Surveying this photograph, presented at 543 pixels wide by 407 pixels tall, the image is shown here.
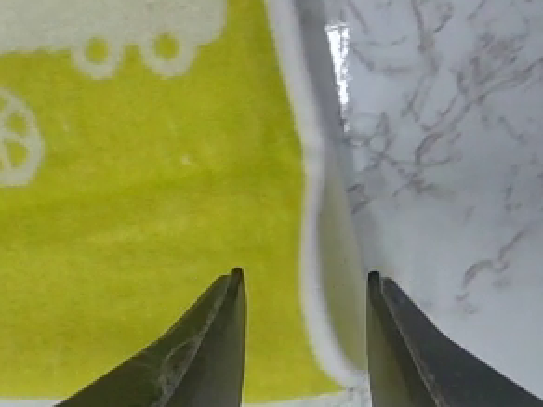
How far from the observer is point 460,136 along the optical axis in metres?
0.17

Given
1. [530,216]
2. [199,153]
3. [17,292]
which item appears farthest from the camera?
[17,292]

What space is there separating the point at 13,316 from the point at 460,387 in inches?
6.83

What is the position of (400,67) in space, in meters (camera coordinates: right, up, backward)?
(0.031, 0.032, -0.171)

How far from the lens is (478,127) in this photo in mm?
168

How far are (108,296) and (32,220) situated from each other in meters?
0.03

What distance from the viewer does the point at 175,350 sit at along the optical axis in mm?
104

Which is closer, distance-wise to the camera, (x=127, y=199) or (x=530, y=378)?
(x=530, y=378)

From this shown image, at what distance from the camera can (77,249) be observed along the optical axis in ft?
0.70

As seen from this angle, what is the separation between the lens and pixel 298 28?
17.9 cm

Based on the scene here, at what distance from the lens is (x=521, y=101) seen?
0.16 meters

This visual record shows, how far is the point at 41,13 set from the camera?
0.664 feet

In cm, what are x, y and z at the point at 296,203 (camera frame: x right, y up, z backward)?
(0.7, 0.0, -18.7)

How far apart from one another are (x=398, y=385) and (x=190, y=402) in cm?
2.5

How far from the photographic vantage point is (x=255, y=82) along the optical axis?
18.2 centimetres

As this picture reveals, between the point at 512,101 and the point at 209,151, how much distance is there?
0.252 feet

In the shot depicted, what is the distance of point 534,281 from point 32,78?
0.14 metres

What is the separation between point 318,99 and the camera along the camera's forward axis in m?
0.18

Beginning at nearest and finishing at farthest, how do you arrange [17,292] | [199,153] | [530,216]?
[530,216] → [199,153] → [17,292]

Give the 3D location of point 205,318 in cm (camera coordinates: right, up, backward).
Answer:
(-1.0, -1.8, -11.8)

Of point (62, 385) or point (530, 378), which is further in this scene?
point (62, 385)

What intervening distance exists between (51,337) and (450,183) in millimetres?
130

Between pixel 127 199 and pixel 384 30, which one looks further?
pixel 127 199
